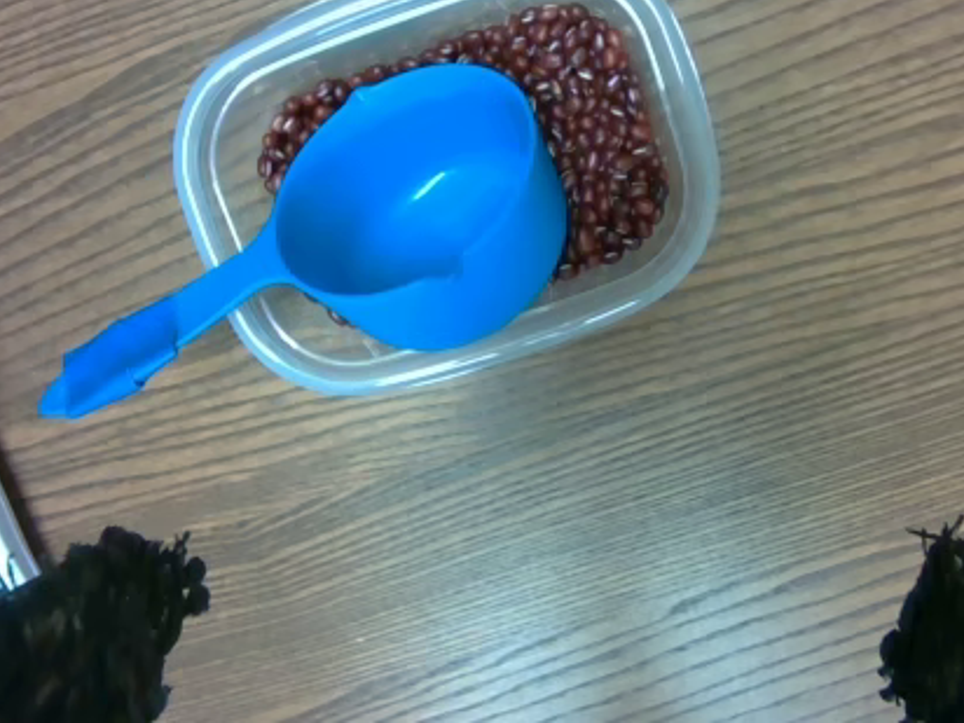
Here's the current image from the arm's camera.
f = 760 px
Input: how much sideways and how much vertical for the gripper to target the bowl at 373,24
[A] 2.2 in to the right, 2.0 in down [B] 2.2 in to the left, 2.0 in up [C] 2.2 in to the right, 2.0 in up [D] 2.2 in to the left, 2.0 in down
Output: B
Input: left or right of the jaws: the handle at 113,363
[A] left [B] right
Output: A
Input: How much do the fingers need to go left or right to get in line with the small blue scoop?
[A] 2.0 in to the left [B] 2.0 in to the right
Output: A
